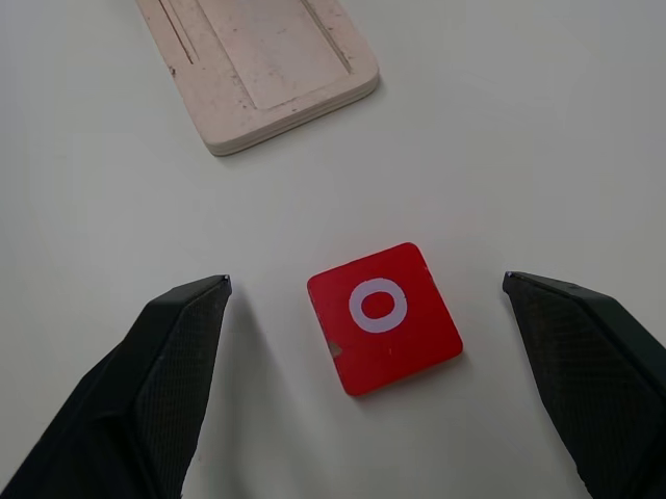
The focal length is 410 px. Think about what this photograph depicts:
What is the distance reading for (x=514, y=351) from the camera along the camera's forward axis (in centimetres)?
10.6

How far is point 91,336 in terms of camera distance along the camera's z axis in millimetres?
110

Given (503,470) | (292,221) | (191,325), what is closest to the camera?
(191,325)

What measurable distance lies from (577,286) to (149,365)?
0.266ft

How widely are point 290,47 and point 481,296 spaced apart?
0.102 meters

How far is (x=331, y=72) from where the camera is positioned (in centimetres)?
13.6

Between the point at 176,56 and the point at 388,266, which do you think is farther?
the point at 176,56

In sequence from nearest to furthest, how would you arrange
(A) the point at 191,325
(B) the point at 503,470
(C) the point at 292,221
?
1. (A) the point at 191,325
2. (B) the point at 503,470
3. (C) the point at 292,221

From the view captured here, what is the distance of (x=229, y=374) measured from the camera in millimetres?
106

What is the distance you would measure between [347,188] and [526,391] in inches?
2.90

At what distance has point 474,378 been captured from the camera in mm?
104

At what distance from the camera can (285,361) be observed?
0.351 ft

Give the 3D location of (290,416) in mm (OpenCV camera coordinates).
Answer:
(-9, 42, 103)

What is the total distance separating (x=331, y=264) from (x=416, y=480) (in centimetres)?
5.8

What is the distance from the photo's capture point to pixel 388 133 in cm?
13.2

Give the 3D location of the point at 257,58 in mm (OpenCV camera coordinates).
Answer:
(-24, -64, 136)

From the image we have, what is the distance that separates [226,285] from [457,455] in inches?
2.74

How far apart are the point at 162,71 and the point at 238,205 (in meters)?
0.058

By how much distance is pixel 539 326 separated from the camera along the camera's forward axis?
86 mm

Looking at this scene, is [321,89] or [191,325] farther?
[321,89]

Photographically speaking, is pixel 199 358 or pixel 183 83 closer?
pixel 199 358

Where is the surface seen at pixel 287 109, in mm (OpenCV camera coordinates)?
(-13, -44, 129)

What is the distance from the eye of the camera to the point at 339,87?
5.23 inches
